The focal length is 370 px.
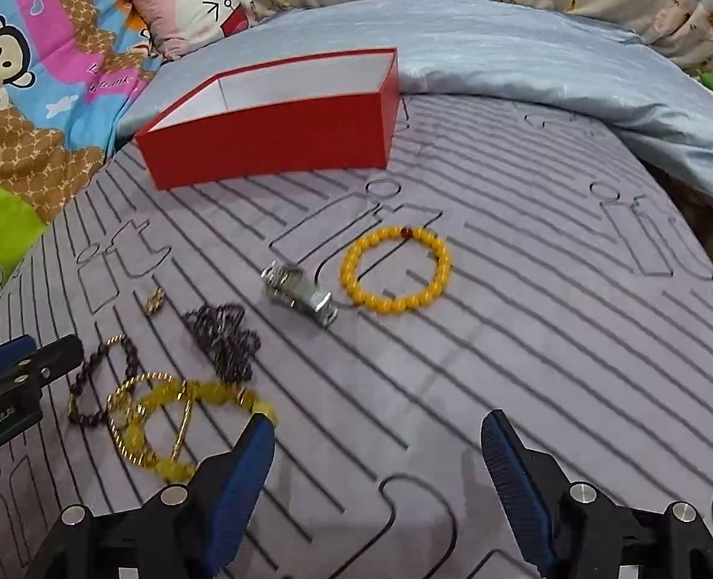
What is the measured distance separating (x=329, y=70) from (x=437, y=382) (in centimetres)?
38.3

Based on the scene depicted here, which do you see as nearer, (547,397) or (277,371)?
(547,397)

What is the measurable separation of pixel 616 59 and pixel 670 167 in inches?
15.82

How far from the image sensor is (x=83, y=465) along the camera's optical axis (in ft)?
0.490

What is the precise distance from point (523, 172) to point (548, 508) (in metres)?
0.265

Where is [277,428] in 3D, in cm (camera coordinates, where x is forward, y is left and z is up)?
(15.8, 3.6, -6.1)

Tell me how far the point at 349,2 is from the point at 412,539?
1271 millimetres

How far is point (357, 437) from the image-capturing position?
0.151 m

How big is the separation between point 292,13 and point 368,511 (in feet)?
4.132

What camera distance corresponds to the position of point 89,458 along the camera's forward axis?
152 millimetres

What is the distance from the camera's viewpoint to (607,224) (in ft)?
0.714

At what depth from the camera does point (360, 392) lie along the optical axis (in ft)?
0.541

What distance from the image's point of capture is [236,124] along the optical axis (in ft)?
0.887

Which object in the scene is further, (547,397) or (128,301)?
(128,301)

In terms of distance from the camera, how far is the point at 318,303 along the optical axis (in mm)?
186

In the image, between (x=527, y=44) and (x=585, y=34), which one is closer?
(x=527, y=44)

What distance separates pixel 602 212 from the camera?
0.745ft

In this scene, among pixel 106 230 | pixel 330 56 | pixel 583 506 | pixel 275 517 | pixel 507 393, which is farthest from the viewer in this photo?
pixel 330 56

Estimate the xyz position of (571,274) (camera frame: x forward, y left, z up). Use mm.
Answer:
(192, -123, 11)

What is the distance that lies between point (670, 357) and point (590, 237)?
9.6 centimetres

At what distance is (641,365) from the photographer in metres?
0.147

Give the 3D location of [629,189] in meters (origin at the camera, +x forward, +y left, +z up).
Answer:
(0.247, -0.226, 0.091)

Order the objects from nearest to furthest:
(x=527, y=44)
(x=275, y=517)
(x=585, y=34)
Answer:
(x=275, y=517) → (x=527, y=44) → (x=585, y=34)
